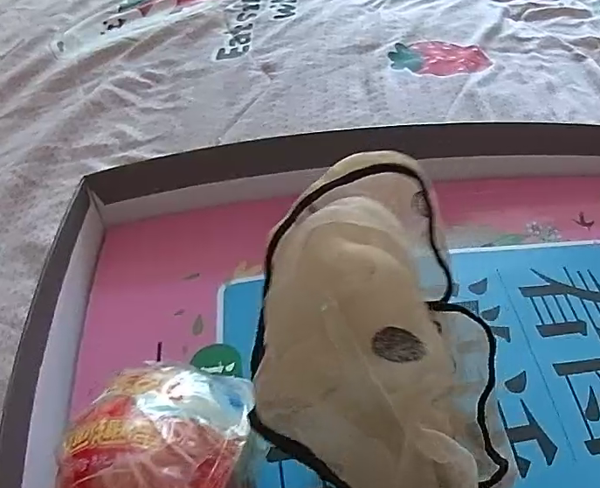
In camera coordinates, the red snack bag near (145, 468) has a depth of 10.3 centimetres.
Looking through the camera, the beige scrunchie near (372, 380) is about 8.9 centimetres away.
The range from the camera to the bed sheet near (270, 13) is 42.4 centimetres.
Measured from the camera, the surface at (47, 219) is 26.3 centimetres away.
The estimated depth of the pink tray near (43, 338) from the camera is 18.0 centimetres.
